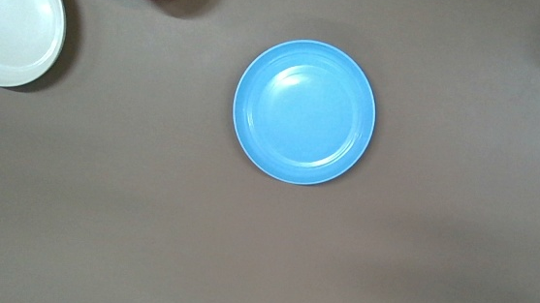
From the image, the width of the blue plate at (304, 103) is estimated at twenty centimetres.
The depth of the blue plate at (304, 103) is fifty-four centimetres.
